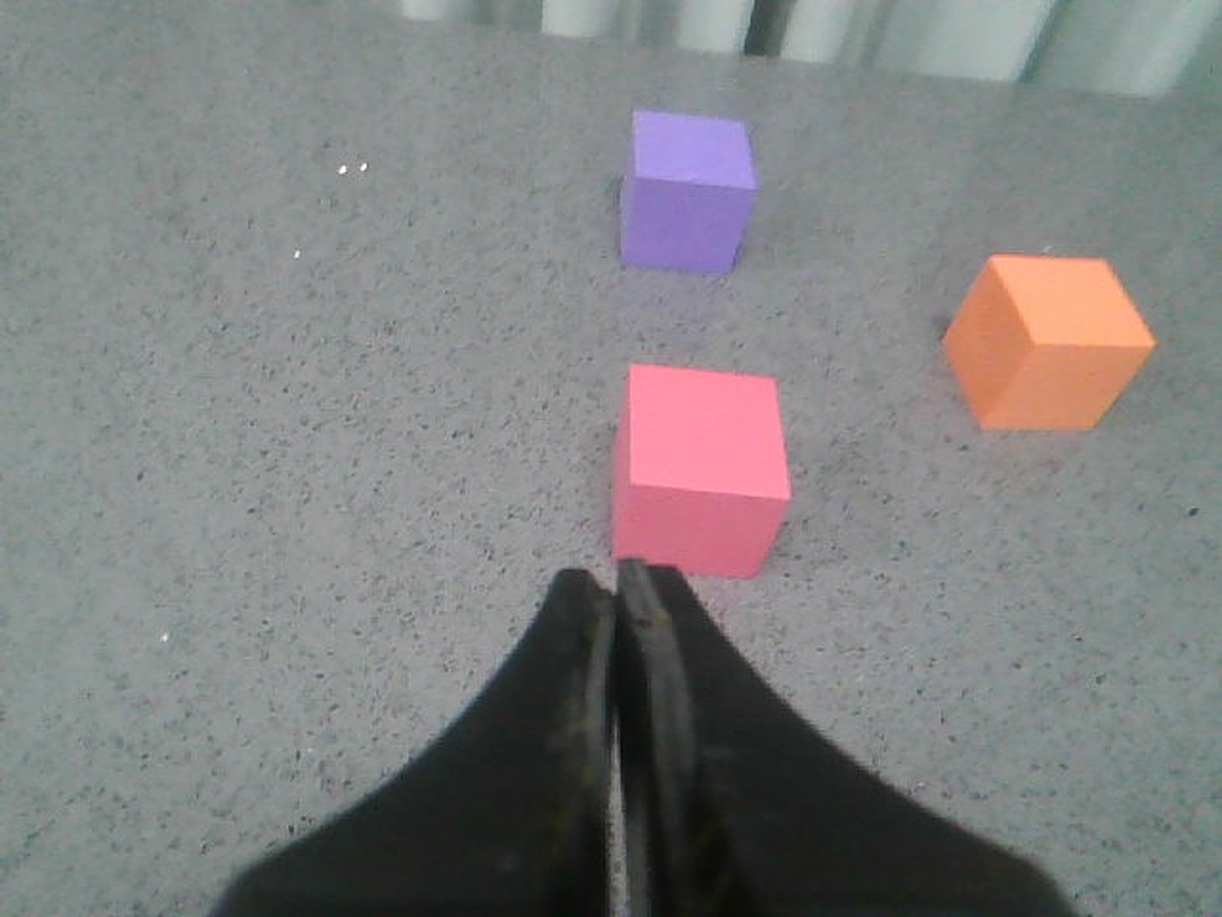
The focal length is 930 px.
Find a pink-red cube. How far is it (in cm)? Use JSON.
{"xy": [701, 472], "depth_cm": 34.7}
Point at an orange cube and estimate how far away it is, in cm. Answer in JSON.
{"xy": [1045, 342], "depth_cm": 42.2}
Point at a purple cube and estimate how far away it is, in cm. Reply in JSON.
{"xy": [690, 176], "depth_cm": 47.0}
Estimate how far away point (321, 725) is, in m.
0.330
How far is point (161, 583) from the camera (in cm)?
35.7
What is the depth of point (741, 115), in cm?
61.8
